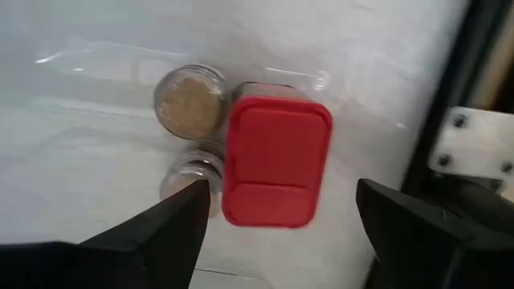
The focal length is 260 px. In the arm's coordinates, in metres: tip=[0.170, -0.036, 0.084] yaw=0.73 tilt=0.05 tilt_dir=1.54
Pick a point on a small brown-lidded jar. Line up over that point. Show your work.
Small brown-lidded jar: pixel (191, 101)
Going straight down, the gripper lands at: (284, 176)
Offset right in the image ≈ -0.048 m
Offset up in the image ≈ 0.030 m
Image right, in the arm's axes = (cos(yaw), sin(yaw)) = (cos(0.73), sin(0.73)) = (0.745, 0.667)
Image up, in the arm's axes = (-sin(yaw), cos(yaw)) = (-0.667, 0.745)
Move = offset right * image right + offset up * image up = -0.048 * (0.745, 0.667) + 0.030 * (-0.667, 0.745) = (-0.056, -0.010) m
Target = tip + move = (0.170, -0.036) + (-0.056, -0.010) = (0.114, -0.046) m
Distance to move = sqrt((-0.056)^2 + (-0.010)^2) = 0.057 m
Already lined up (within 0.02 m)? 0.057 >= 0.02, so no
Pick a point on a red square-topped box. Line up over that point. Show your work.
Red square-topped box: pixel (281, 127)
Going straight down, the gripper lands at: (284, 176)
Offset right in the image ≈ -0.002 m
Offset up in the image ≈ 0.023 m
Image right, in the arm's axes = (cos(yaw), sin(yaw)) = (cos(0.73), sin(0.73)) = (0.745, 0.667)
Image up, in the arm's axes = (-sin(yaw), cos(yaw)) = (-0.667, 0.745)
Move = offset right * image right + offset up * image up = -0.002 * (0.745, 0.667) + 0.023 * (-0.667, 0.745) = (-0.017, 0.016) m
Target = tip + move = (0.170, -0.036) + (-0.017, 0.016) = (0.153, -0.020) m
Distance to move = sqrt((-0.017)^2 + 0.016^2) = 0.023 m
Already lined up (within 0.02 m)? 0.023 >= 0.02, so no
